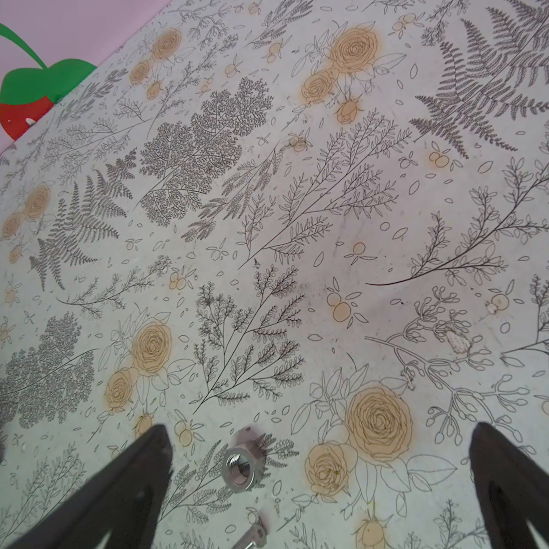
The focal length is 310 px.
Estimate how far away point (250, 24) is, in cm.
30.6
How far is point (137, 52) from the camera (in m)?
0.355
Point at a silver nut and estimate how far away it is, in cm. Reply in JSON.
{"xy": [244, 458], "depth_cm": 20.0}
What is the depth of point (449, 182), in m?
0.206
